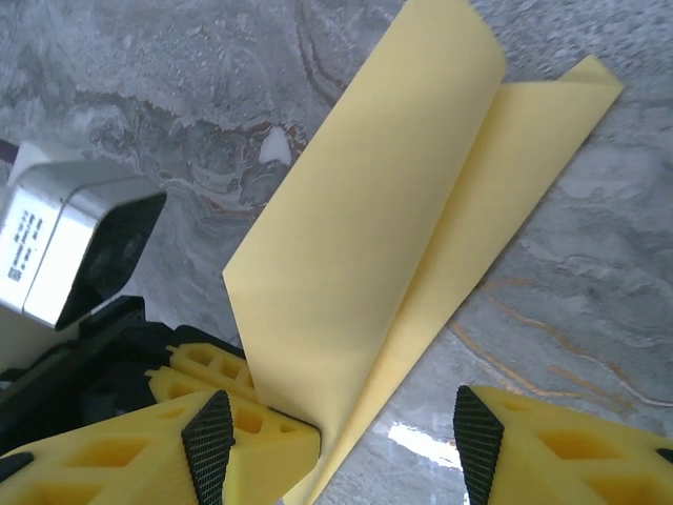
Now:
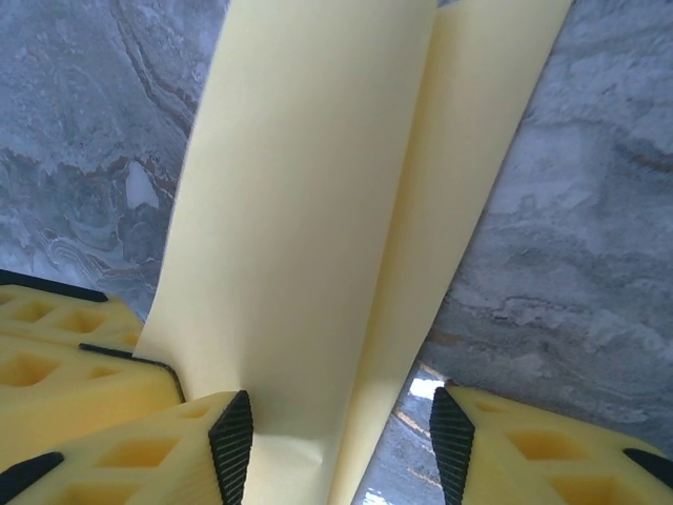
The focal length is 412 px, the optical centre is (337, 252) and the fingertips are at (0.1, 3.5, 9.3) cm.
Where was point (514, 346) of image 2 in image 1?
[568, 290]
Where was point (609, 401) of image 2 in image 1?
[629, 331]
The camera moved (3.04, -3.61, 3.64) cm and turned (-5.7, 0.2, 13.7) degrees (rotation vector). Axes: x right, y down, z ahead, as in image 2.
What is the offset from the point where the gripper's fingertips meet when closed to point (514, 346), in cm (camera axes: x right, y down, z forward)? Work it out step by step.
Match in image 1: (568, 290)
Lens distortion: small
With the camera's turn undone = (568, 290) rotated by (5.7, -0.2, -13.7) degrees = (564, 194)
Disparity in y = 194 - 346 = -152 px
Pixels from centre = 194 - 252 = -58 px
Depth = (focal length · move down - pixels from centre · move ahead) / disparity = (412 · (-3.61) - (-58) · 3.64) / (-152) = (-1487.32 - (-211.12)) / (-152) = -1276.2 / (-152) = 8.4 cm
Right of the camera = (x - centre x) · depth / focal length = (514 - 337) · 8.4 / 412 = 3.6 cm
Down from the camera = (y - centre y) · depth / focal length = (346 - 252) · 8.4 / 412 = 1.9 cm
Offset = (right, down, depth) - fingertips = (3.6, 1.9, 8.4) - (0.1, 3.5, 9.3) = (3.5, -1.6, -0.9) cm
Between the fingers? maybe
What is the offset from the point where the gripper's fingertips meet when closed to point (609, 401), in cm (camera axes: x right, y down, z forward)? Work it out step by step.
Match in image 1: (629, 331)
Lens distortion: small
With the camera's turn undone = (629, 331) rotated by (5.7, -0.2, -13.7) degrees = (631, 219)
Disparity in y = 219 - 401 = -182 px
Pixels from centre = 219 - 252 = -33 px
Depth = (focal length · move down - pixels from centre · move ahead) / disparity = (412 · (-3.61) - (-33) · 3.64) / (-182) = (-1487.32 - (-120.12)) / (-182) = -1367.2 / (-182) = 7.5 cm
Right of the camera = (x - centre x) · depth / focal length = (609 - 337) · 7.5 / 412 = 5.0 cm
Down from the camera = (y - centre y) · depth / focal length = (401 - 252) · 7.5 / 412 = 2.7 cm
Offset = (right, down, depth) - fingertips = (5.0, 2.7, 7.5) - (0.1, 3.5, 9.3) = (4.9, -0.8, -1.8) cm
Between the fingers? maybe
